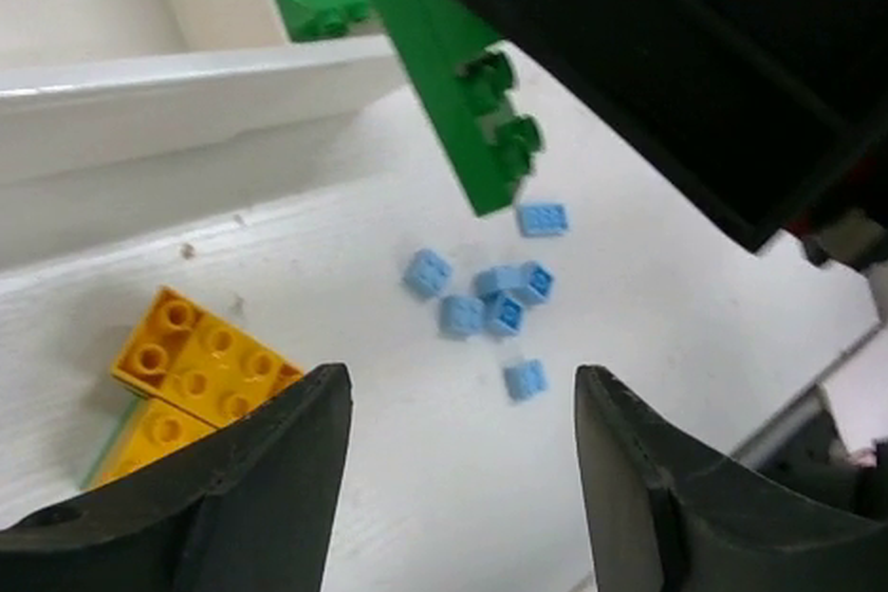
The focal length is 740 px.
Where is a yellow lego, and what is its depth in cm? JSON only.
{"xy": [183, 357], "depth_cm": 23.5}
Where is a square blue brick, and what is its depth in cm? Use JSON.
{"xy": [541, 219], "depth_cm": 39.2}
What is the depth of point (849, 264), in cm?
12.8
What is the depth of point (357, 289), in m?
0.315
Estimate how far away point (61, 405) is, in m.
0.235
